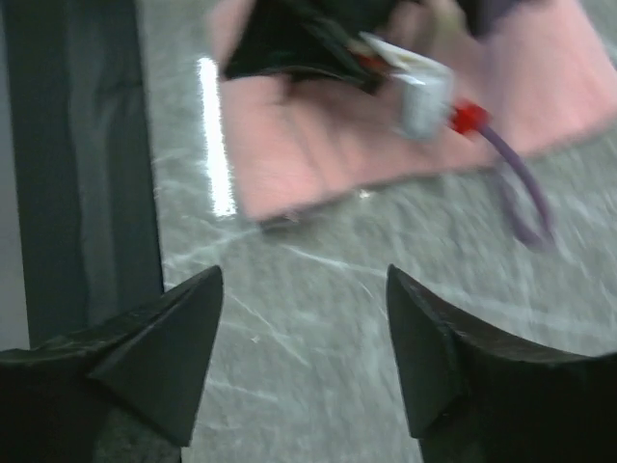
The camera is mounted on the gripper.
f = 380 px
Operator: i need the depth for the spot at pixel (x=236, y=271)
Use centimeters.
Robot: 32.8 cm
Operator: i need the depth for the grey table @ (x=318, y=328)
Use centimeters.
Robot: 32.5 cm
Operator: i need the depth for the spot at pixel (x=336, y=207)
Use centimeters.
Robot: 33.3 cm
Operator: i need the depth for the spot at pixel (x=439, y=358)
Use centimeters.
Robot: 8.7 cm
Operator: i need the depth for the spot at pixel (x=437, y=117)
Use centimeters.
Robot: 23.8 cm
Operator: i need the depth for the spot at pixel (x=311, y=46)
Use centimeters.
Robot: 25.9 cm
